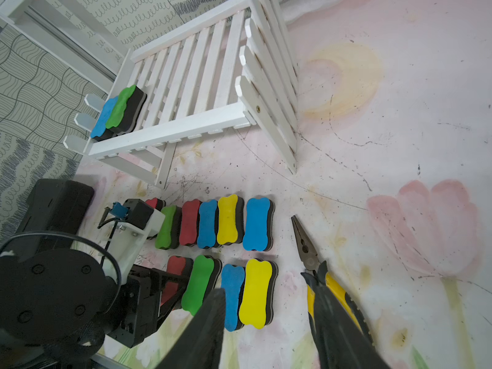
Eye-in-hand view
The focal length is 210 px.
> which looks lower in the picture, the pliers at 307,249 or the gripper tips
The gripper tips.
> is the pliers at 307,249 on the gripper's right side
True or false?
True.
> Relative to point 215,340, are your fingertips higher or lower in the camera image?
Higher.
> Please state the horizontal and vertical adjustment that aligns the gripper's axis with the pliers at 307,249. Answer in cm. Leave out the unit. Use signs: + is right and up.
[5.0, -10.2]
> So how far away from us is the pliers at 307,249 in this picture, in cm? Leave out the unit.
26.2
